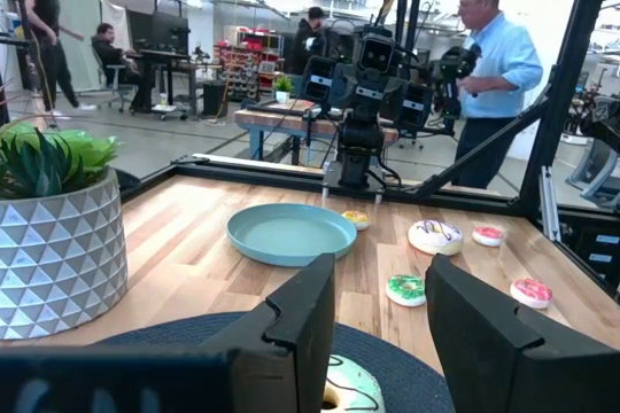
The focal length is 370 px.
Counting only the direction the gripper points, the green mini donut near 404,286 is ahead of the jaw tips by two hundred ninety-one millimetres.
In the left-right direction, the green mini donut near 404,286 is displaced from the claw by fifty-one millimetres right.
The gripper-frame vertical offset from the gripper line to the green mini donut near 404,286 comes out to one hundred eighty-two millimetres down.
